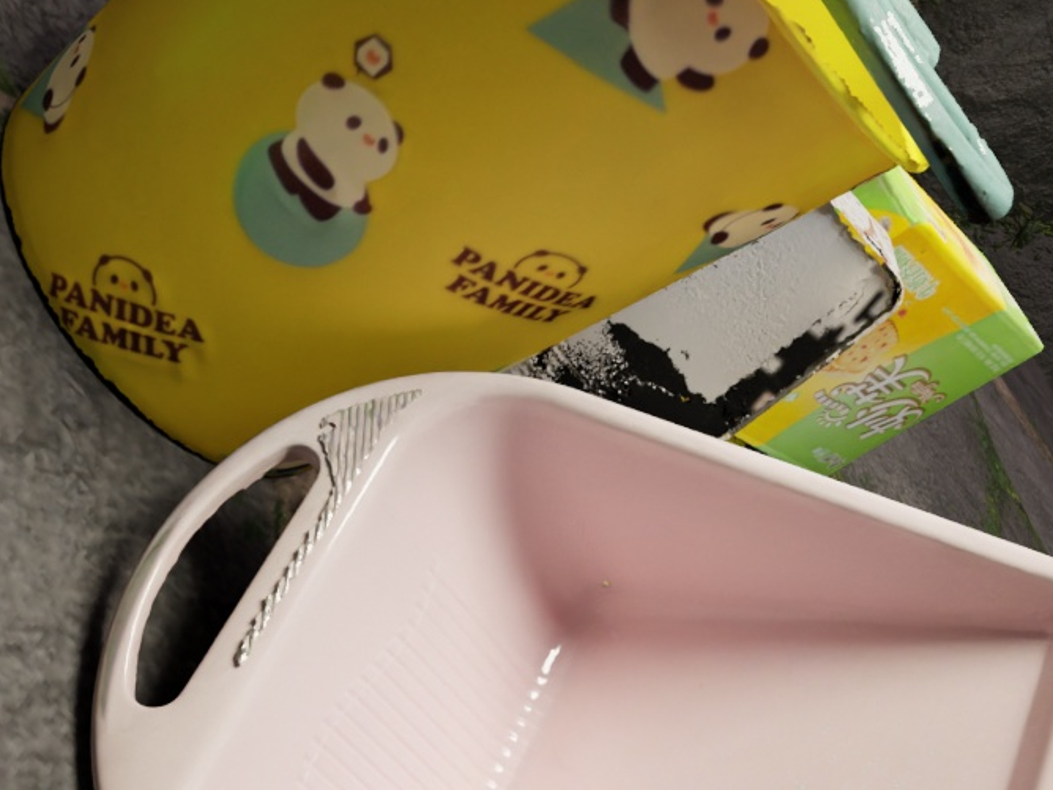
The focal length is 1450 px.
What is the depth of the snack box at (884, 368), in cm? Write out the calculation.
Edges: (731, 436), (998, 274)
True span ≈ 17.1 cm
Span in pixels = √((998 − 731)² + (436 − 274)²) = 312 px
Distance = focal length × true span ÷ span in pixels = 1450 × 17.1 ÷ 312 = 79.5 cm
